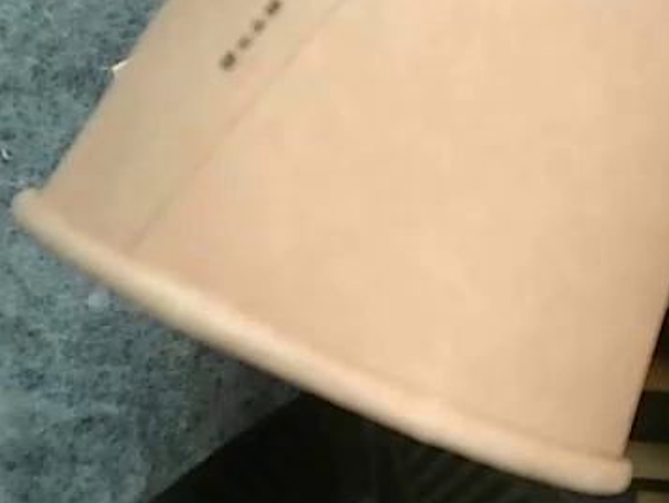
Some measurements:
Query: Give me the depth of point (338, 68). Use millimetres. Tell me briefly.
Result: The distance between the lens and point (338, 68) is 70 mm.
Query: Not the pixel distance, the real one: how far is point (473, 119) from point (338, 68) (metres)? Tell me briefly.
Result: Straight-line distance, point (473, 119) to point (338, 68): 0.012 m.
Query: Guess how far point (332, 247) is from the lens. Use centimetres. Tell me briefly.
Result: Relative to the camera, point (332, 247) sits at a depth of 6.8 cm.
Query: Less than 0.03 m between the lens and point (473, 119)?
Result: No.
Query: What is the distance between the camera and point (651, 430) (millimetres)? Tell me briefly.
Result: Point (651, 430) lies at roughly 127 mm from the camera.
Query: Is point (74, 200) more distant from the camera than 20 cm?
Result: No.
